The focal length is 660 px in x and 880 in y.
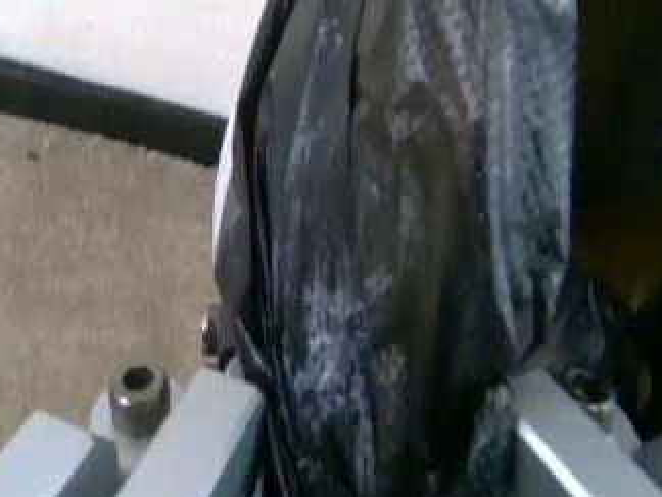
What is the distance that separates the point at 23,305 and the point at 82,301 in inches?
1.91

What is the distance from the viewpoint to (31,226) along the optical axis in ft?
1.816

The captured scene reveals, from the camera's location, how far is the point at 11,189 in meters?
0.556

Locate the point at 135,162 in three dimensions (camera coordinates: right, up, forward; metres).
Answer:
(-0.189, 0.062, 0.624)

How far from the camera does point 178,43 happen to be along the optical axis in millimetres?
557

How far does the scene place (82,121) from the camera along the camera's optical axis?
598 mm

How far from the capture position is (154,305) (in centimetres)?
57.9

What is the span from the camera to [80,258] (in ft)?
1.848

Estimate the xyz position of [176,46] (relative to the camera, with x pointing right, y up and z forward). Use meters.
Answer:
(-0.134, 0.131, 0.557)

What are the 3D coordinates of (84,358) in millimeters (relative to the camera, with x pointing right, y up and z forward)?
(-203, -69, 533)

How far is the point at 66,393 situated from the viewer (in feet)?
1.693

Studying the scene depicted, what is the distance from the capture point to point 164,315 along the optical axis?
58.1 cm

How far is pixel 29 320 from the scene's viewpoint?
524 millimetres
